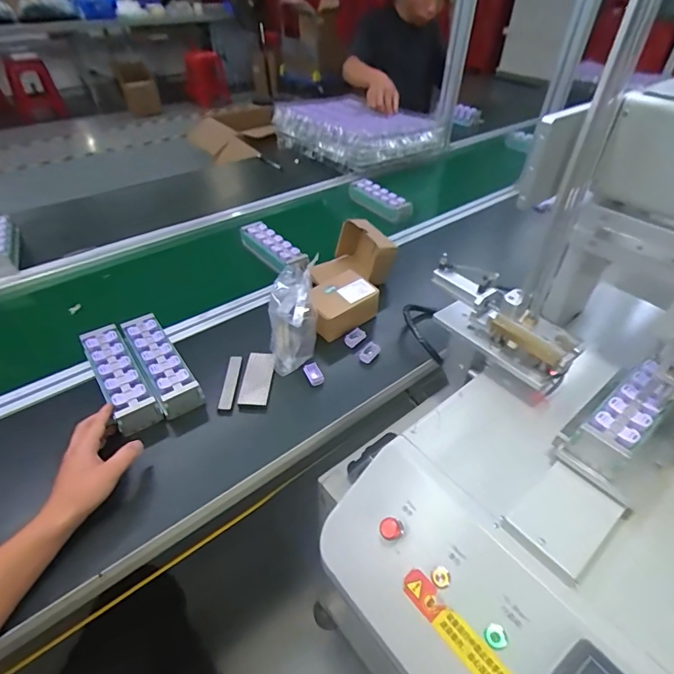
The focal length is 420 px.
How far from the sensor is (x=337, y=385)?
2.247 ft

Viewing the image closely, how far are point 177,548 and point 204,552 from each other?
60.7 cm

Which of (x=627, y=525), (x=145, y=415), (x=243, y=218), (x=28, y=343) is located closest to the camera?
(x=627, y=525)

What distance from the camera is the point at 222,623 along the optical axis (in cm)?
103.3

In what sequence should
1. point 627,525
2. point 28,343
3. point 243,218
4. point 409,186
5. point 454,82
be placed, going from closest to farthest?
point 627,525, point 28,343, point 243,218, point 454,82, point 409,186

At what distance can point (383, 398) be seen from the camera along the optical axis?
68.9 cm

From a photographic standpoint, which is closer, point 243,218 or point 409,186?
point 243,218

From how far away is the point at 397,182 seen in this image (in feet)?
4.764

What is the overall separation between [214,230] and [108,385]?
0.537 meters

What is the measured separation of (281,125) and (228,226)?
0.588 meters

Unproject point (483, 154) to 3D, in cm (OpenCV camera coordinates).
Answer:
(51.3, -63.6, 147.9)

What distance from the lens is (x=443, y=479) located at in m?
0.499

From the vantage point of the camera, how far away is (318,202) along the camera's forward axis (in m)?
1.160

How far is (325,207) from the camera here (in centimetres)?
115.1

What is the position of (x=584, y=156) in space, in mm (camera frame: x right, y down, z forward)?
(257, -188, 441)

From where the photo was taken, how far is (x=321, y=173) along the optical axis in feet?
4.415

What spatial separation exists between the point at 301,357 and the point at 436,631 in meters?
0.404

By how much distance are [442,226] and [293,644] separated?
1.082m

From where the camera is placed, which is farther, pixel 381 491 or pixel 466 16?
pixel 466 16

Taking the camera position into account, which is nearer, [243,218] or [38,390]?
[38,390]

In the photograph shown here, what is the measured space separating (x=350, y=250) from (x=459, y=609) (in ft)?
2.259

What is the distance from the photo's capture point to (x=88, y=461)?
495 mm

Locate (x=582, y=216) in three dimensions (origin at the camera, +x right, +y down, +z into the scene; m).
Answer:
(0.320, -0.157, 0.551)
